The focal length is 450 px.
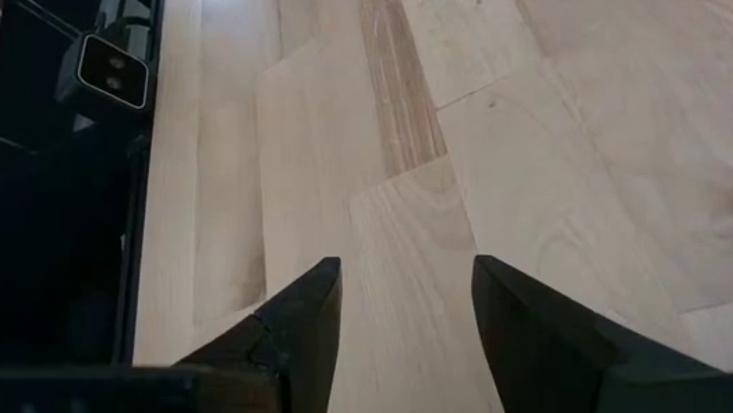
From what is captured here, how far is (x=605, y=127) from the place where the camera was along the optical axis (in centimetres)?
14.5

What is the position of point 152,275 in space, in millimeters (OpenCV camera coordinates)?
(-115, 37, 240)

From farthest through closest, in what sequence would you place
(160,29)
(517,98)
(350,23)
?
(160,29) > (350,23) > (517,98)

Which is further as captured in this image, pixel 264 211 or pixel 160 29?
pixel 160 29

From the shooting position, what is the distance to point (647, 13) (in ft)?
0.495

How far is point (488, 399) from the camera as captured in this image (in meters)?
0.137

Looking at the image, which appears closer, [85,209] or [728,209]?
[728,209]

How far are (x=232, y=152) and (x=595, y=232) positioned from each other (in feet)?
0.588

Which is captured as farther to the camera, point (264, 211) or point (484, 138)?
point (264, 211)

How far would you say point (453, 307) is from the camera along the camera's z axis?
151 millimetres

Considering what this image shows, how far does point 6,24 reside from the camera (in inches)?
73.50

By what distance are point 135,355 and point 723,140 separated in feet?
0.837

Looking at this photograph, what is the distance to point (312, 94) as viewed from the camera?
0.223 meters

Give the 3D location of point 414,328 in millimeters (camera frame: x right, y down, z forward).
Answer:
(16, 42, 156)

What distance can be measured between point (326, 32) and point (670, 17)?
15.1cm

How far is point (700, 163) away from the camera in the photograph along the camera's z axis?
129mm

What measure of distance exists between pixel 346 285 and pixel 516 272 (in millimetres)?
91

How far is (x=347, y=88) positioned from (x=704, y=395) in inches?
7.42

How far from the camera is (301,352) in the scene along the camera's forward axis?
0.067 meters

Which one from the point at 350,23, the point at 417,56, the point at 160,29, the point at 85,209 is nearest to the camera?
the point at 417,56

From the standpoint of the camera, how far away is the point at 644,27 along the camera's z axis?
150 mm

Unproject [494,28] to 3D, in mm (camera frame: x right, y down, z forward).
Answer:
(51, -72, 180)

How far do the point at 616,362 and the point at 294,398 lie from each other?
4.3 centimetres
